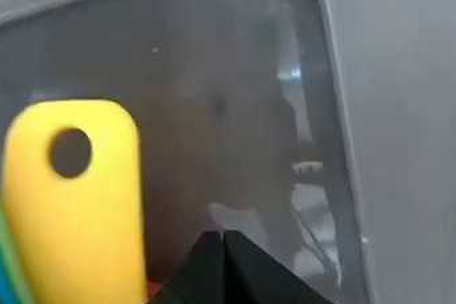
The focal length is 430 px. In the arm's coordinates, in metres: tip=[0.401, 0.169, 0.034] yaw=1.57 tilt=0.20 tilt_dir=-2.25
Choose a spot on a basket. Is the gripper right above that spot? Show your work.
Basket: pixel (187, 68)
Going straight down, the gripper lands at: (225, 206)
Offset right in the picture ≈ -0.013 m
Offset up in the picture ≈ 0.045 m
Picture right, in the arm's axes = (cos(yaw), sin(yaw)) = (cos(1.57), sin(1.57)) = (0.001, 1.000)
Picture up, in the arm's axes = (-sin(yaw), cos(yaw)) = (-1.000, 0.001)
Move = offset right × picture right + offset up × picture up = -0.013 × (0.001, 1.000) + 0.045 × (-1.000, 0.001) = (-0.045, -0.013) m
Goal = tip + move = (0.401, 0.169) + (-0.045, -0.013) = (0.356, 0.156) m
Distance to move = √((-0.045)² + (-0.013)²) = 0.047 m
Lined up (within 0.02 m)? 0.047 ≥ 0.02, so no
